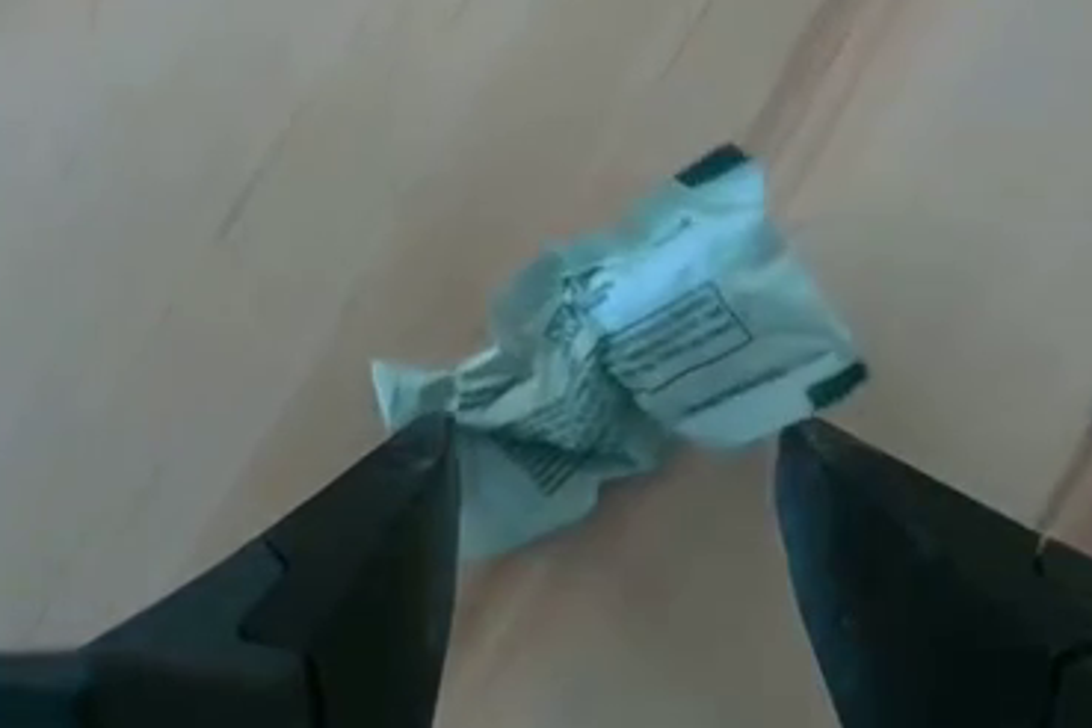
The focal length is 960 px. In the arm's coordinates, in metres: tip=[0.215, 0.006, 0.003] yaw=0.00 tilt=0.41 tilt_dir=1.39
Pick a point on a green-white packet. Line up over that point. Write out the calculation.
Green-white packet: at (667, 329)
Going straight down, the gripper lands at: (623, 458)
Error right in the picture ≈ 0.003 m
Error up in the picture ≈ 0.014 m
Picture right, in the arm's axes = (cos(yaw), sin(yaw)) = (cos(0.00), sin(0.00)) = (1.000, 0.000)
Picture up, in the arm's axes = (-sin(yaw), cos(yaw)) = (0.000, 1.000)
Move = error right * picture right + error up * picture up = 0.003 * (1.000, 0.000) + 0.014 * (0.000, 1.000) = (0.003, 0.014) m
Goal = tip + move = (0.215, 0.006) + (0.003, 0.014) = (0.218, 0.020) m
Distance to move = sqrt(0.003^2 + 0.014^2) = 0.014 m
Lined up before moving (within 0.02 m)? 0.014 < 0.02, so yes
